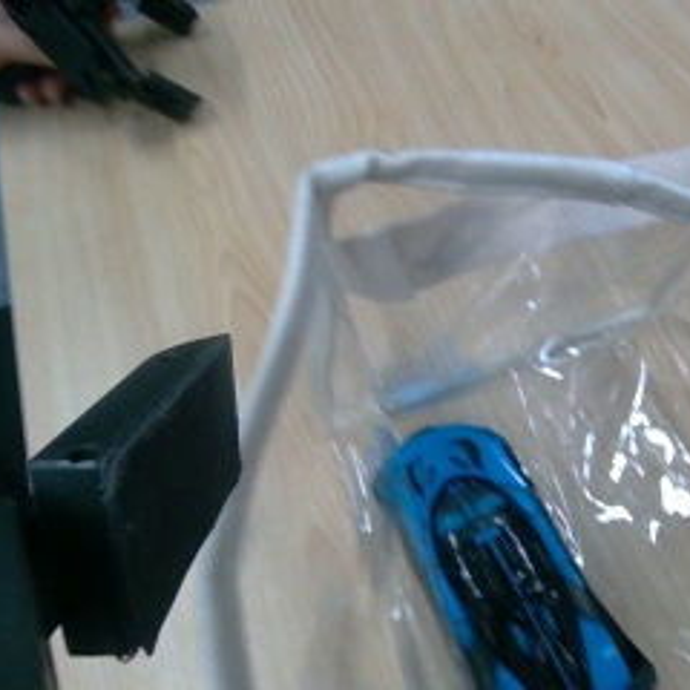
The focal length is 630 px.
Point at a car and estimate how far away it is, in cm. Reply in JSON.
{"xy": [507, 567], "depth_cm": 27.3}
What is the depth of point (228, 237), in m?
0.391
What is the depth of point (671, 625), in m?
0.288
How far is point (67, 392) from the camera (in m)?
0.340
